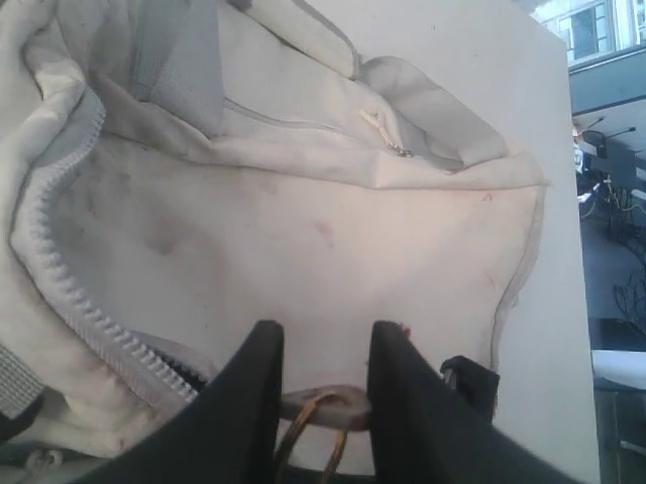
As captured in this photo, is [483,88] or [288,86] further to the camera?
[483,88]

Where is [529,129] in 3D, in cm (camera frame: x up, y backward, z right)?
(12.0, -66.4, 27.6)

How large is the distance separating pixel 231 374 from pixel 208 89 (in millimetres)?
185

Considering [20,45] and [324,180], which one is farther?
[324,180]

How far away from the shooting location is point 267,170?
0.870ft

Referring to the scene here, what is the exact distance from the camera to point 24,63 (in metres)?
0.159

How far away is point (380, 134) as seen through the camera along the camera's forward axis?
1.264 feet

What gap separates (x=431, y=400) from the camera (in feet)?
0.269

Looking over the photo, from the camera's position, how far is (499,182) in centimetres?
32.3

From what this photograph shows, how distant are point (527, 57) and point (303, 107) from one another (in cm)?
48.5

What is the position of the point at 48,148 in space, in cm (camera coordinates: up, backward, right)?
(2.3, -16.0, -8.7)

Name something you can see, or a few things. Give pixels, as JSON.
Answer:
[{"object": "grey zipper", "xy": [71, 292]}]

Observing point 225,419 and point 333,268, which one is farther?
point 333,268

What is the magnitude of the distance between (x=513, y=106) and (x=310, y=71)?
37.4cm

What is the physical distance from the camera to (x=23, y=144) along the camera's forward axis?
0.155 m

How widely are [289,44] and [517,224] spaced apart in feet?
0.688

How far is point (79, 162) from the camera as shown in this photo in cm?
16.7

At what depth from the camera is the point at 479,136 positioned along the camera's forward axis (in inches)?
13.54
